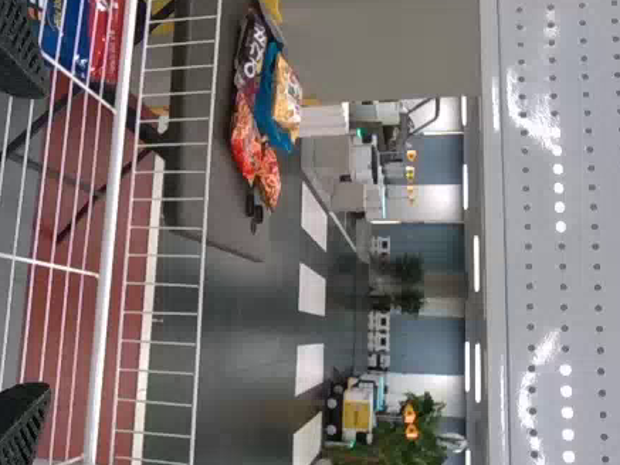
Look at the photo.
- nearer of point (295, 343) and point (185, 27): point (185, 27)
- point (229, 132) depth from viewpoint (m): 1.43
- point (119, 3) depth from viewpoint (m): 0.56
- range to point (239, 417) (m): 4.14
- farther item, point (379, 85) vs point (310, 454): point (310, 454)
- point (119, 3) to point (185, 27) straight line (m): 0.67
